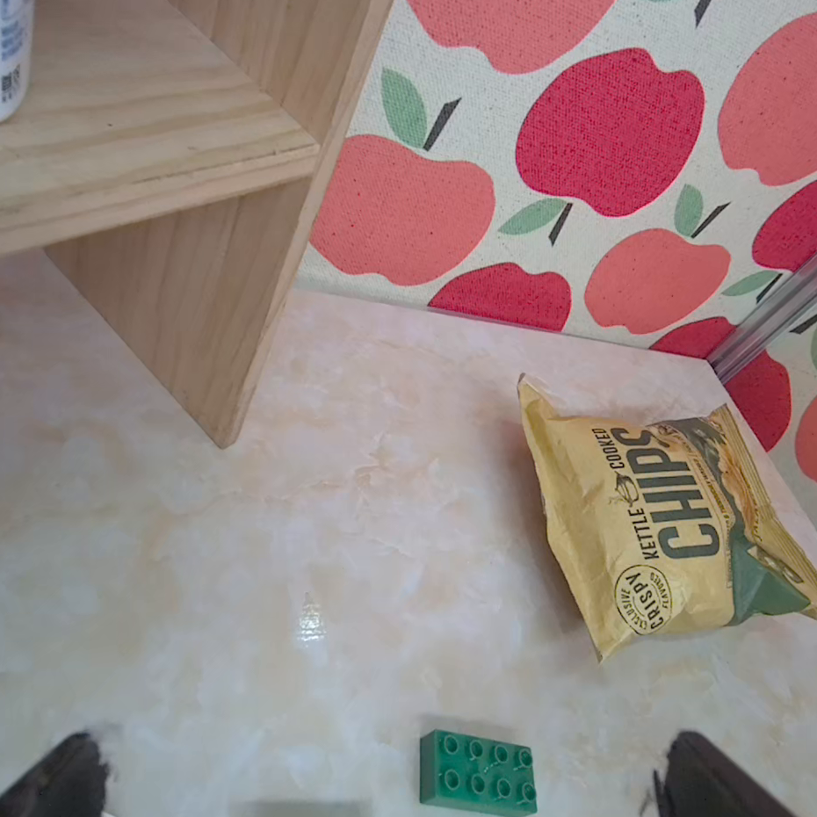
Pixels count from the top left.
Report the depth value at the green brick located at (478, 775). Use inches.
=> 12.7 in.
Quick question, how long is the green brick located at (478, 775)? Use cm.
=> 6.7 cm.
